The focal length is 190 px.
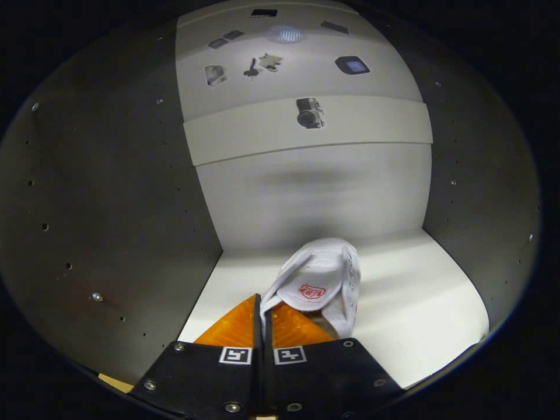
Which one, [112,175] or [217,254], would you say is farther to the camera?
[217,254]

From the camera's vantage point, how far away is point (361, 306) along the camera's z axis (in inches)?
5.92

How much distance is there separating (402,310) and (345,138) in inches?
8.68

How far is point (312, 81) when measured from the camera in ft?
0.577

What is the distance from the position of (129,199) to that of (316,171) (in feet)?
0.654

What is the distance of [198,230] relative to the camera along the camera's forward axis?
223mm

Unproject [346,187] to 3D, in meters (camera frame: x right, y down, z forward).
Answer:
(0.084, -0.033, 0.230)

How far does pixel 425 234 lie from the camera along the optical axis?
0.231m

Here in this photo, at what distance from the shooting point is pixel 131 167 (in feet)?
0.397

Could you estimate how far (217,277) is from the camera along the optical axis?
22.5 cm

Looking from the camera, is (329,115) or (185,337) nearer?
(185,337)

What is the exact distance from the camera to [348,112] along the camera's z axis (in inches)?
7.36

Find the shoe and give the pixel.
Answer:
(320, 280)

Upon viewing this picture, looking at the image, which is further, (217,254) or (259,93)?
(217,254)

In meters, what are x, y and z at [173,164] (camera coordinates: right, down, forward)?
(-0.117, -0.060, 0.183)

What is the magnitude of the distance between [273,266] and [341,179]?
0.152m

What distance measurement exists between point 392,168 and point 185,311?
31.3cm

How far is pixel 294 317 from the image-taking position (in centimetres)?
9.9
